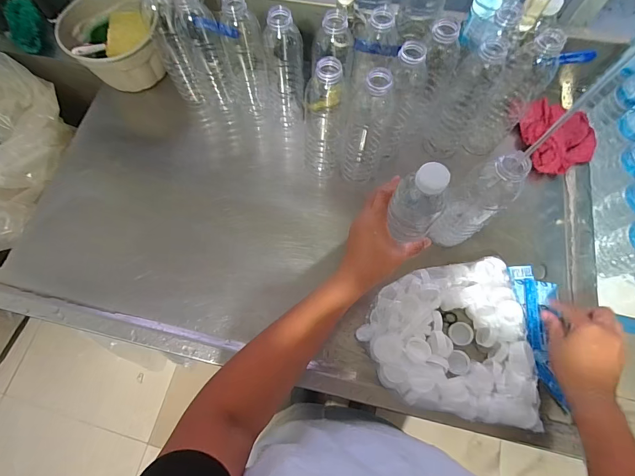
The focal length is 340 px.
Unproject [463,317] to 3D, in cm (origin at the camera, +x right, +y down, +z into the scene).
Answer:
(21.0, 11.6, 51.1)

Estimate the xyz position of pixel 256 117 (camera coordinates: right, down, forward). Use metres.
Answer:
(-0.117, -0.225, 0.634)

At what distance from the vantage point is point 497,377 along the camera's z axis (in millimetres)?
457

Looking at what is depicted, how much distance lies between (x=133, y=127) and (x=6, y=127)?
256mm

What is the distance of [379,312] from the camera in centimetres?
49.3

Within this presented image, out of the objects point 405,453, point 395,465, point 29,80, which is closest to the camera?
point 395,465

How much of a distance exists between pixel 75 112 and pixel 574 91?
40.11 inches

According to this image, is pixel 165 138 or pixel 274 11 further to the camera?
pixel 165 138

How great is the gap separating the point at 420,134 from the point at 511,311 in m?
0.321

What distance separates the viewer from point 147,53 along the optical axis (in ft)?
1.928

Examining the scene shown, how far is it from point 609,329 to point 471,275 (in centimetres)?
16.0

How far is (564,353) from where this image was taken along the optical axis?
16.95 inches

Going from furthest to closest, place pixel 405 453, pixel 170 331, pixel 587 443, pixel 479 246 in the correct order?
pixel 479 246 > pixel 170 331 > pixel 587 443 > pixel 405 453

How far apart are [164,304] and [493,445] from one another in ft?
4.055

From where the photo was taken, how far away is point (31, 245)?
1.810 ft

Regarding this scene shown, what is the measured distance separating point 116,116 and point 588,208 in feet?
2.744

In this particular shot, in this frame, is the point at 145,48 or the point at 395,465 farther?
the point at 145,48

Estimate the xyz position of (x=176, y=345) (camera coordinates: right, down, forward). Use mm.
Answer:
(-204, 155, 481)

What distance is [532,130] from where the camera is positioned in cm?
60.0

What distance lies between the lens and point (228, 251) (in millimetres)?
523

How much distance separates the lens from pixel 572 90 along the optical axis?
0.646 m

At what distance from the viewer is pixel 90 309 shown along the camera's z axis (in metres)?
0.510

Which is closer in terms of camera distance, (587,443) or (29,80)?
(587,443)
